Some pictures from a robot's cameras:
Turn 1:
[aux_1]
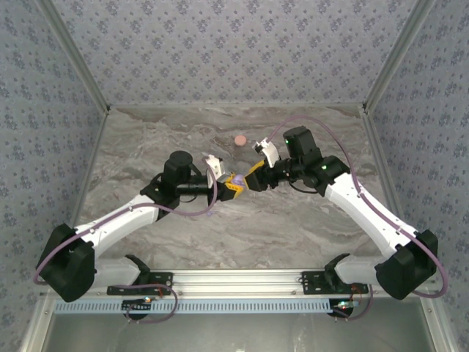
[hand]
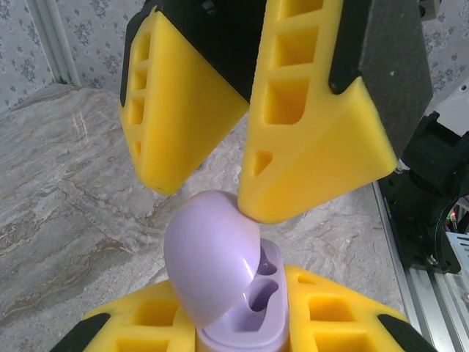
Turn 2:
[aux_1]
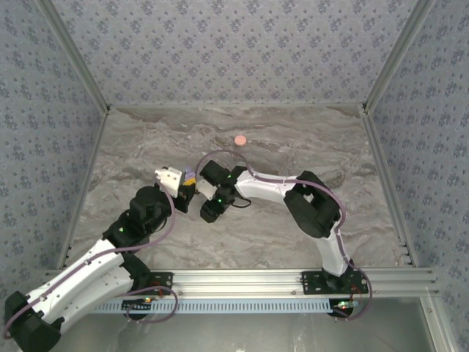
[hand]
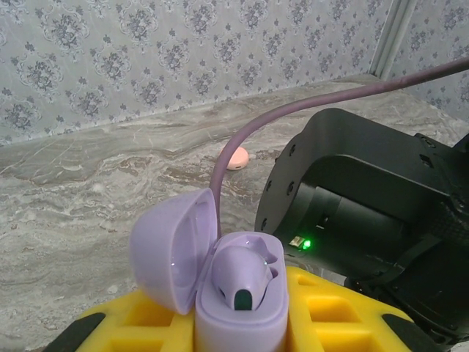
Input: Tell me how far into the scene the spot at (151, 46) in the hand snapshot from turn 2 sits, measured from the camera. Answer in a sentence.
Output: Relative to the camera, the spot at (151, 46) in the hand snapshot from turn 2 sits at a depth of 52.5 cm.
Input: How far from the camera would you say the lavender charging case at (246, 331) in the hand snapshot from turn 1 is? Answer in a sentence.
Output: From where the picture was taken, the lavender charging case at (246, 331) in the hand snapshot from turn 1 is about 5.5 cm away.
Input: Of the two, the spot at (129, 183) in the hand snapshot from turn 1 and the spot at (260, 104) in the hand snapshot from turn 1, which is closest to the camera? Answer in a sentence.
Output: The nearer to the camera, of the spot at (129, 183) in the hand snapshot from turn 1 and the spot at (260, 104) in the hand snapshot from turn 1, is the spot at (260, 104) in the hand snapshot from turn 1.
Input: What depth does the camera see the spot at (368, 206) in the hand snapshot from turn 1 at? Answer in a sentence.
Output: In camera coordinates, the spot at (368, 206) in the hand snapshot from turn 1 has a depth of 43.8 cm.
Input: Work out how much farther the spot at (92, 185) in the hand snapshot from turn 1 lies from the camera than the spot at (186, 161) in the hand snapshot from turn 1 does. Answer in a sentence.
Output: Seen from the camera, the spot at (92, 185) in the hand snapshot from turn 1 lies further off than the spot at (186, 161) in the hand snapshot from turn 1 by about 32.4 cm.
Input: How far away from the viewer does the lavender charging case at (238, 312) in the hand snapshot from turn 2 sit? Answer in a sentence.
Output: From the lens, the lavender charging case at (238, 312) in the hand snapshot from turn 2 is about 5.6 cm away.
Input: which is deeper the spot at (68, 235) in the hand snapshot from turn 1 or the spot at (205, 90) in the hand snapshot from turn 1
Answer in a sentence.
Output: Between the spot at (68, 235) in the hand snapshot from turn 1 and the spot at (205, 90) in the hand snapshot from turn 1, the object deeper in the scene is the spot at (68, 235) in the hand snapshot from turn 1.
